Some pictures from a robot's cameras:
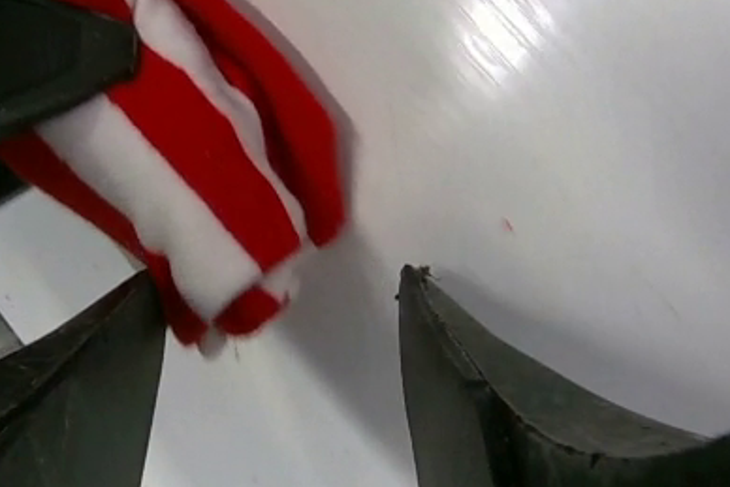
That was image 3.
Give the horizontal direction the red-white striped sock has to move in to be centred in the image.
right
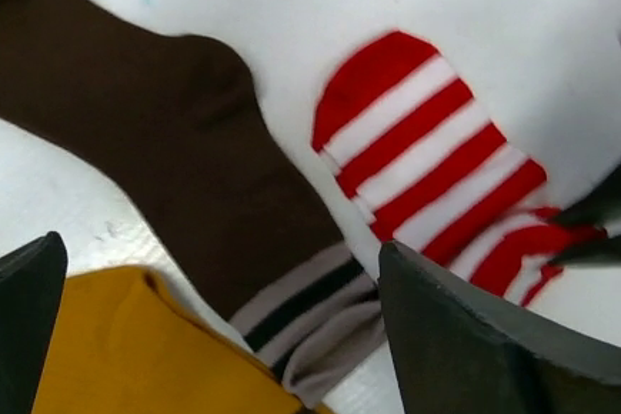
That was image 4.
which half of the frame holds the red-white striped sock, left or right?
right
